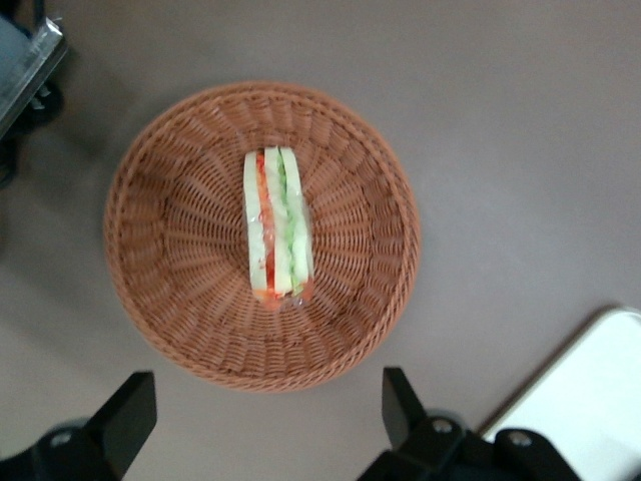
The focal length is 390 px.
Query: Find the true width of the basket at column 181, row 301.
Options: 188.2 cm | 28.8 cm | 100.6 cm | 53.8 cm
Result: 28.8 cm
